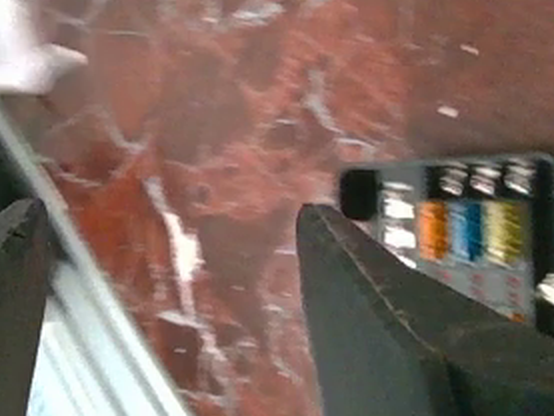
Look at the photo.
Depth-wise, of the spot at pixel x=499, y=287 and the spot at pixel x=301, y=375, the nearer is the spot at pixel x=301, y=375.
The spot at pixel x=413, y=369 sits 72 millimetres from the camera.
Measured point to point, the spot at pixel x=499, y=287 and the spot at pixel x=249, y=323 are 149 millimetres apart.
